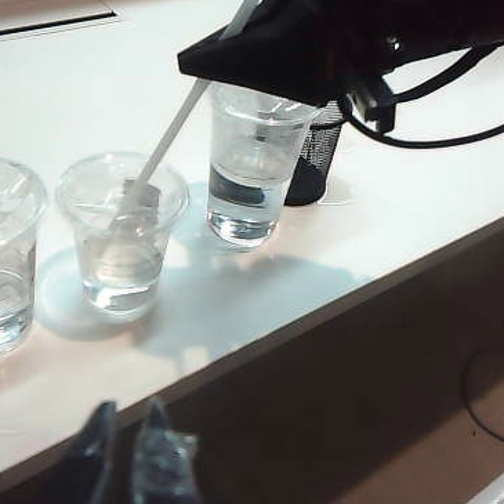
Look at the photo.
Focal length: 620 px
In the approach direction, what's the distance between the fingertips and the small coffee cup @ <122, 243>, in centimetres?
30.5 centimetres forward.
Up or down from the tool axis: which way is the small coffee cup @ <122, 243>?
Shift down.
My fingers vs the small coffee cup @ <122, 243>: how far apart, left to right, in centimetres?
Around 4.5 centimetres to the left.
